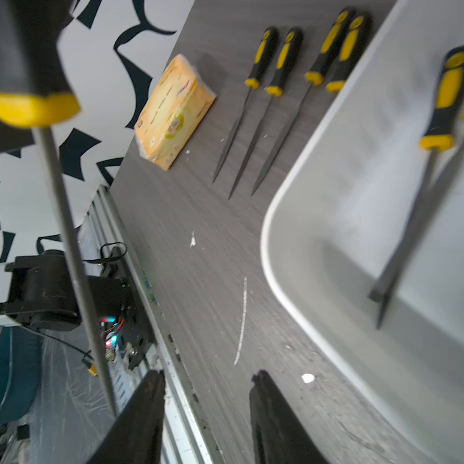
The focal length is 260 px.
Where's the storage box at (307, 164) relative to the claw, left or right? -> right
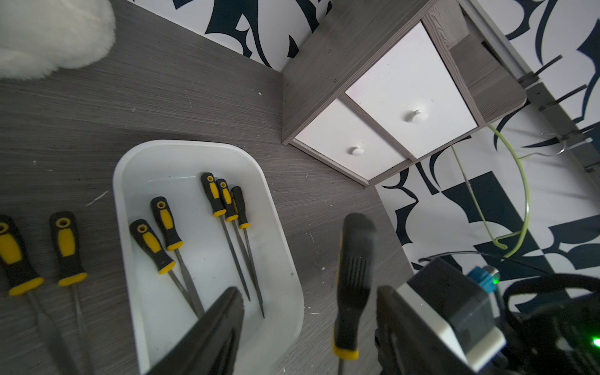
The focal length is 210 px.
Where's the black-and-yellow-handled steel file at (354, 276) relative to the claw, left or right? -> right
